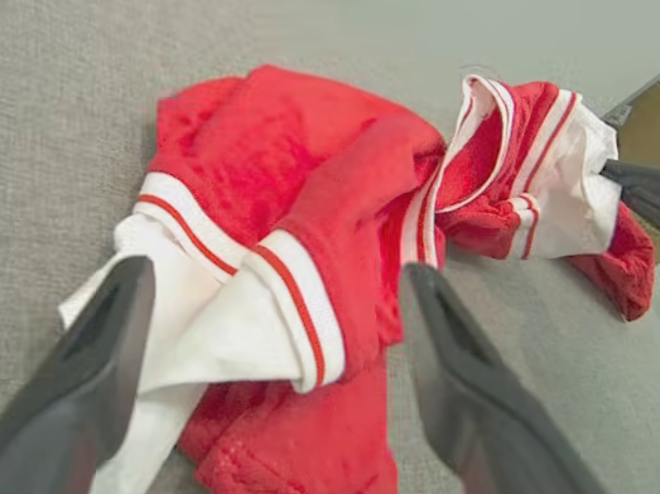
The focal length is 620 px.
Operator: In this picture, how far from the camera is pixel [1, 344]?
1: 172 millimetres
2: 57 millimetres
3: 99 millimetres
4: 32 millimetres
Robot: 1: 172 millimetres
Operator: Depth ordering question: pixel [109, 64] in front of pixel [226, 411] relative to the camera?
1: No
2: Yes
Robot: 1: No
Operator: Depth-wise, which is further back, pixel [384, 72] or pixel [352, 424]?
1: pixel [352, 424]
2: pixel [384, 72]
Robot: 2: pixel [384, 72]
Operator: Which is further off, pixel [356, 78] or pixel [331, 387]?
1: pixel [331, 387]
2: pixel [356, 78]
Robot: 2: pixel [356, 78]
